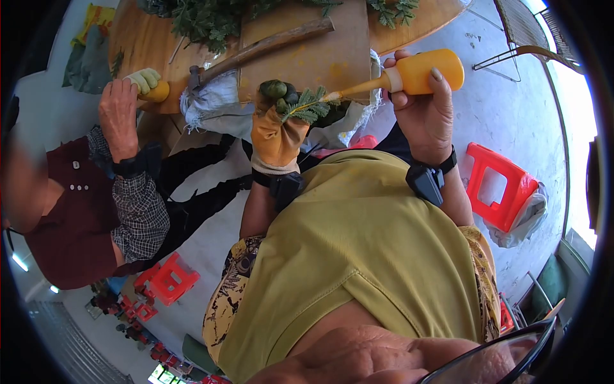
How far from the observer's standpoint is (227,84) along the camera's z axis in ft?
1.051

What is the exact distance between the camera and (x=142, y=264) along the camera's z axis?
1.401 ft

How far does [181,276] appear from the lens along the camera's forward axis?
170.5 cm

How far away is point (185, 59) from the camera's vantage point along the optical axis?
1.058 ft

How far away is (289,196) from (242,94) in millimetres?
196

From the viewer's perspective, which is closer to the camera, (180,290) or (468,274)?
(468,274)

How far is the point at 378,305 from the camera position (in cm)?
14.2

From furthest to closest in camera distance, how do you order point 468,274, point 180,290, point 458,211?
point 180,290 → point 458,211 → point 468,274

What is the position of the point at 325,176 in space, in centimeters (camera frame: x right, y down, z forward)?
(4.3, -1.5, 33.8)

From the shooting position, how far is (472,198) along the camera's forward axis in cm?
75.8

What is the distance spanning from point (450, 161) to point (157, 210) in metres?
0.506

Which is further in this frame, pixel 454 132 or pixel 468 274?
pixel 454 132

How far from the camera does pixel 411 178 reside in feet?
0.735

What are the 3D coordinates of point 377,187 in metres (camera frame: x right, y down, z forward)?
(0.118, 0.003, 0.288)

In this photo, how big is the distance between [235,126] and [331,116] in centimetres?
33.0

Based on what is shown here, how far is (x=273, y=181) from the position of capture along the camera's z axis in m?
0.312

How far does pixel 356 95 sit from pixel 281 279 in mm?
270

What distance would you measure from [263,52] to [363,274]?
13.31 inches

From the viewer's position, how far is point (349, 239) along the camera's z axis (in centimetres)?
21.6

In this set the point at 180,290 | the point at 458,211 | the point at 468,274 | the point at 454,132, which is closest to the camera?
the point at 468,274

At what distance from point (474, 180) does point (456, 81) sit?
38.01 inches

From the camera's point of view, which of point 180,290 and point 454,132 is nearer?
point 454,132

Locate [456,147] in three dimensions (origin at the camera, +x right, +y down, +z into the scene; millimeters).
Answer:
(894, -220, 857)
